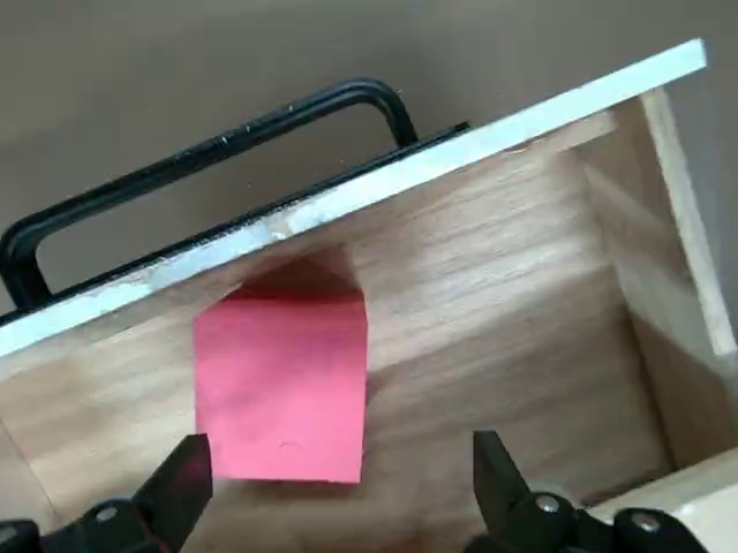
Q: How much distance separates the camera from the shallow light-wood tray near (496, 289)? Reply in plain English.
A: The depth is 8.2 inches.
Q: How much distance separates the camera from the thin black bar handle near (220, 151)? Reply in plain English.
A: The depth is 6.4 inches.
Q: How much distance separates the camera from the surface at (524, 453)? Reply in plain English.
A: The depth is 8.8 inches.
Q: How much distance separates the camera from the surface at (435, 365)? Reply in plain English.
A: The depth is 8.4 inches.
